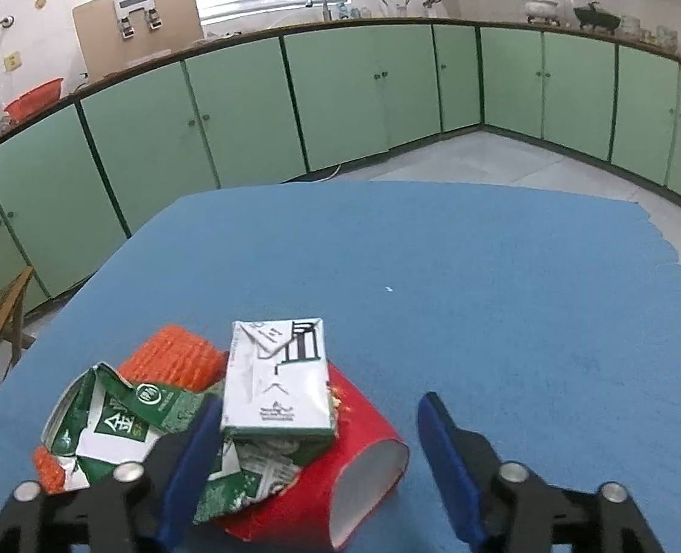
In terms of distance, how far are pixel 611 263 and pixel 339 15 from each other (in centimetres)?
226.7

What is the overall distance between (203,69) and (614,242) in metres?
1.464

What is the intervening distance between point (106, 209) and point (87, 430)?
4.691 ft

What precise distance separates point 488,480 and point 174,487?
70 mm

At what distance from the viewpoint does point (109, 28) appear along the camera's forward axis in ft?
3.484

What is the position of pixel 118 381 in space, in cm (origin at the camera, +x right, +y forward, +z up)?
(-9.3, 13.1, -4.3)

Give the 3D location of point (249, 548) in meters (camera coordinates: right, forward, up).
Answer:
(-0.037, 0.121, -0.114)

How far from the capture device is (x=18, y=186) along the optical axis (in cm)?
96.0

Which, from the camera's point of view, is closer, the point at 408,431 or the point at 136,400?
the point at 136,400

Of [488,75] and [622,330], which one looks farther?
[488,75]

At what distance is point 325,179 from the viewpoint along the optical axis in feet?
5.796

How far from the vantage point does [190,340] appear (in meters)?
0.195

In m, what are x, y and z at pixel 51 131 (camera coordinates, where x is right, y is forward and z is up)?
(-1.039, 0.970, 0.563)

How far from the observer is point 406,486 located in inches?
5.49

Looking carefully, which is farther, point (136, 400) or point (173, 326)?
point (173, 326)

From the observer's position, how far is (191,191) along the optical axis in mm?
1436

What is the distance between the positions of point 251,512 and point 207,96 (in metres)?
1.514

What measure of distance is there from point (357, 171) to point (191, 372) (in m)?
1.731

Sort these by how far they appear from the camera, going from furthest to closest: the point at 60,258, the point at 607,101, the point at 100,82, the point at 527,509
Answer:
the point at 607,101 > the point at 60,258 > the point at 100,82 > the point at 527,509

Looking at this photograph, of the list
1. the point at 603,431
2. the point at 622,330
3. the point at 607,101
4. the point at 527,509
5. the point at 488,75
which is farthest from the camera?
the point at 488,75

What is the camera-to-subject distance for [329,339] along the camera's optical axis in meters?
0.218

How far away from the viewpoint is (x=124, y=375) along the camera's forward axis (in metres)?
0.185

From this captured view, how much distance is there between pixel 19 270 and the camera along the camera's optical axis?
1071 millimetres
